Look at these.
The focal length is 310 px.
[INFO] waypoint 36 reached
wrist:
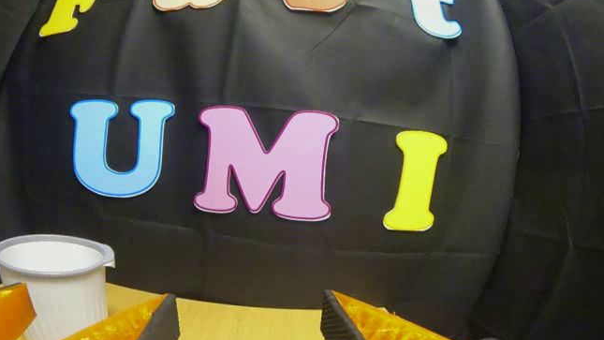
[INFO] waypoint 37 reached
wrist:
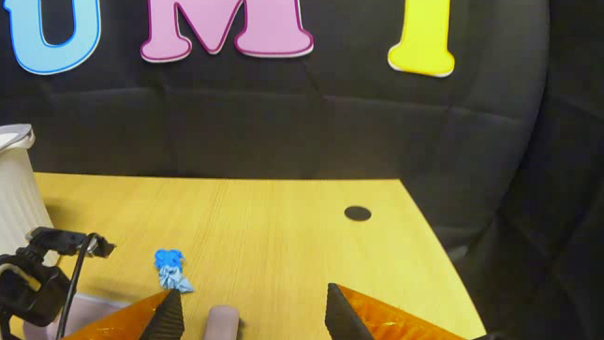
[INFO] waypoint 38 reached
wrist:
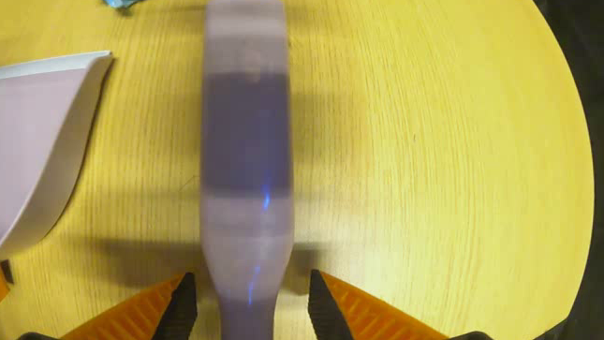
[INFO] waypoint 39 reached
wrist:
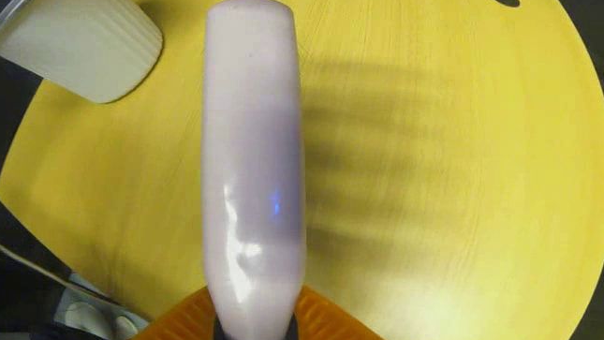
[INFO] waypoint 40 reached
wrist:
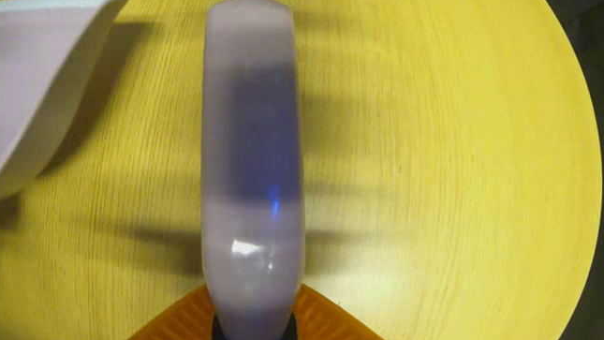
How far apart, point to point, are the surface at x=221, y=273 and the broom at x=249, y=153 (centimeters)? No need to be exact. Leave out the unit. 5
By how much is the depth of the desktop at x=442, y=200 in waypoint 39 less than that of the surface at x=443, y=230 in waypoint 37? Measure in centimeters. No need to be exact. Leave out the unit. 52
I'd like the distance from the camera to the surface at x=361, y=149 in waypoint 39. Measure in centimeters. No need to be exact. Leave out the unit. 27
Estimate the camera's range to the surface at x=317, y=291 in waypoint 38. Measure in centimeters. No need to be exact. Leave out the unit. 13
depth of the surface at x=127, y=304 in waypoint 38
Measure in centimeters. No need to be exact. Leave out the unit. 10
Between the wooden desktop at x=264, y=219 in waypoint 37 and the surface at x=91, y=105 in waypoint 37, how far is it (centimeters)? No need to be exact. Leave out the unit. 48
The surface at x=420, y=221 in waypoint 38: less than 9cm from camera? no
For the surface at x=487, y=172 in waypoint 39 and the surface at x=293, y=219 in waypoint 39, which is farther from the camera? surface at x=487, y=172 in waypoint 39
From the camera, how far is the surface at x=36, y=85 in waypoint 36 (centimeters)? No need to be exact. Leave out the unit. 60
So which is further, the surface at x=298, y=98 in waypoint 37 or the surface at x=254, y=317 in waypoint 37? surface at x=298, y=98 in waypoint 37
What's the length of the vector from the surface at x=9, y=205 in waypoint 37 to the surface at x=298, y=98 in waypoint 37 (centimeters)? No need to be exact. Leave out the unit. 54
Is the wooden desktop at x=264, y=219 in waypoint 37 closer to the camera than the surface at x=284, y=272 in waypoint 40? no
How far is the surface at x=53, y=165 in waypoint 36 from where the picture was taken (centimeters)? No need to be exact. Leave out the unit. 63
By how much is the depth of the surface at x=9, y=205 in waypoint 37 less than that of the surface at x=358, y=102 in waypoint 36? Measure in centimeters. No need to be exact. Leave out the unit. 48
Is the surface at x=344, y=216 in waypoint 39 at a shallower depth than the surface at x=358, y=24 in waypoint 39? yes
